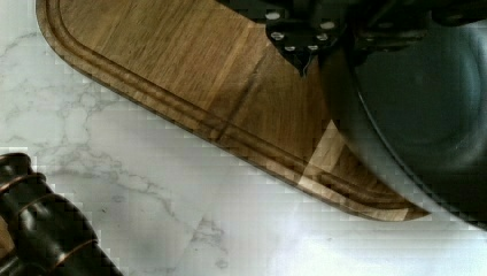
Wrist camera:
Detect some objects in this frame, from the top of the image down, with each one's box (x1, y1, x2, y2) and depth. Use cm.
- wooden cutting board: [37, 0, 427, 221]; 23.5 cm
- black pepper grinder: [0, 153, 122, 276]; 14.8 cm

